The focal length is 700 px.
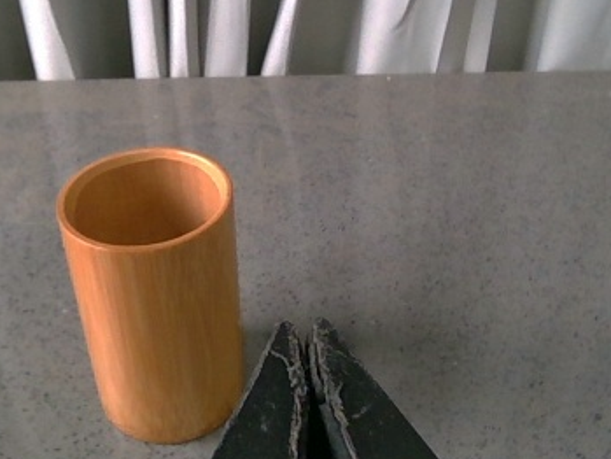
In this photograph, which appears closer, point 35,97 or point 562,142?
point 562,142

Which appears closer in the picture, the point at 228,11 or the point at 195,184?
the point at 195,184

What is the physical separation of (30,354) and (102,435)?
0.252ft

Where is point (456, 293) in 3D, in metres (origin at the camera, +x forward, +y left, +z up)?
(0.459, -0.095, -0.040)

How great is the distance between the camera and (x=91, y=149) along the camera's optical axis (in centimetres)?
58.8

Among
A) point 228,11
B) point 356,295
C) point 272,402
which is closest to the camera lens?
point 272,402

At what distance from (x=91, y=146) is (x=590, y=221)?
403 mm

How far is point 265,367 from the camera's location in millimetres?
87

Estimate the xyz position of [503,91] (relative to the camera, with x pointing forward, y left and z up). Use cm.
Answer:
(68.4, -19.0, 13.4)

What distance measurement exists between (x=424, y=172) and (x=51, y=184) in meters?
0.30

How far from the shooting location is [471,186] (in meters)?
0.56

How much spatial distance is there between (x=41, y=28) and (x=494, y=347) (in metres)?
0.51

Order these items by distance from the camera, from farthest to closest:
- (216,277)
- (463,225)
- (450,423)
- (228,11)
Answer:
(228,11) > (463,225) > (450,423) > (216,277)

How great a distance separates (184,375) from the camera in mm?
336

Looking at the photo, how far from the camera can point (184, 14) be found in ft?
2.14

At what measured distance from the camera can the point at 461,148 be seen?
0.60 m

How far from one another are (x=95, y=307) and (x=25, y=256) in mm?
194

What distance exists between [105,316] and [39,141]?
341 millimetres

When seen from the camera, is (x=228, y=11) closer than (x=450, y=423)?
No

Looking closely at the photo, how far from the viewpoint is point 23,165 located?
565 millimetres

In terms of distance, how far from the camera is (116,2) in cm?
67.2

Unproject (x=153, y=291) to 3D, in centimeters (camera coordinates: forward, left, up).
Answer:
(29.7, 6.6, -2.6)

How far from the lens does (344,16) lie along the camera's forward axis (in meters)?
0.70
